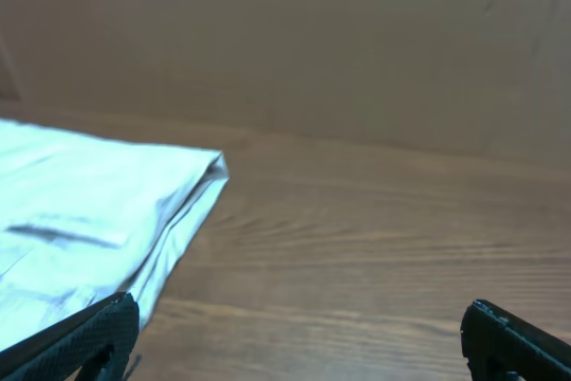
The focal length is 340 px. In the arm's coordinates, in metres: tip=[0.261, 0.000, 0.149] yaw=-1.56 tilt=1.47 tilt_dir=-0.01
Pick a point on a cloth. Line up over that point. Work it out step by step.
Cloth: at (87, 205)
Where the gripper would land: below the picture
Offset right in the picture ≈ -0.174 m
Offset up in the picture ≈ 0.184 m
Picture right, in the arm's axes = (cos(yaw), sin(yaw)) = (cos(-1.56), sin(-1.56)) = (0.011, -1.000)
Picture up, in the arm's axes = (-sin(yaw), cos(yaw)) = (1.000, 0.011)
Move = offset right × picture right + offset up × picture up = -0.174 × (0.011, -1.000) + 0.184 × (1.000, 0.011) = (0.182, 0.176) m
Target = tip + move = (0.261, 0.000) + (0.182, 0.176) = (0.443, 0.176) m
Length of the move = √(0.182² + 0.176²) = 0.253 m
Lined up before moving (within 0.02 m)? 0.253 ≥ 0.02, so no
